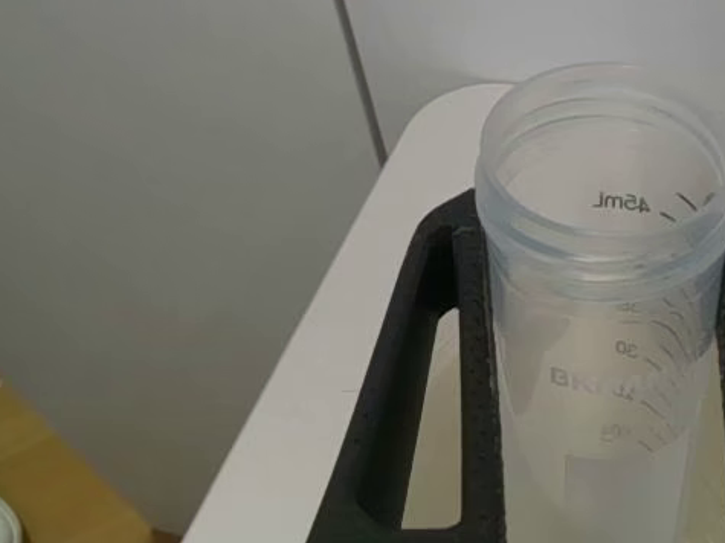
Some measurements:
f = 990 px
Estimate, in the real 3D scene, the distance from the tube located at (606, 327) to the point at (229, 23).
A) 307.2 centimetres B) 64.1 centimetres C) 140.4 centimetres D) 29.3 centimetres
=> D) 29.3 centimetres
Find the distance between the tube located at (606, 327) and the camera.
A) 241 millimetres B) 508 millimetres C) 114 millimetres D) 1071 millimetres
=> C) 114 millimetres
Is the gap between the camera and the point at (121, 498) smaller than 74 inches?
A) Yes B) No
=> A) Yes
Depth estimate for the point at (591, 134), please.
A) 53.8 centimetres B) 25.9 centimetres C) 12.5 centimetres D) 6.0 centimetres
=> C) 12.5 centimetres
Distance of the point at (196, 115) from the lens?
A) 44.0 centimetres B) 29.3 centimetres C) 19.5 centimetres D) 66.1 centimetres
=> A) 44.0 centimetres
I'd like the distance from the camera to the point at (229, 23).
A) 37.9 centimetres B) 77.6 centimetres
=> A) 37.9 centimetres
